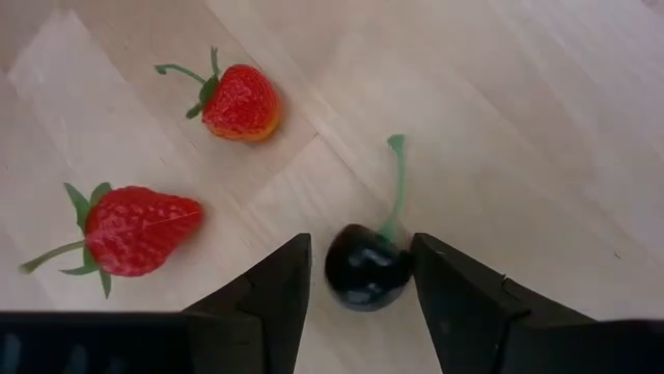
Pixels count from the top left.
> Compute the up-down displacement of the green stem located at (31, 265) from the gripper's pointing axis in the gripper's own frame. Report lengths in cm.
down by 2.6 cm
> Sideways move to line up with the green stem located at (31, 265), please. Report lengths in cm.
left by 14.4 cm
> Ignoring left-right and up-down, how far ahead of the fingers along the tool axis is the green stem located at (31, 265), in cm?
about 2.9 cm
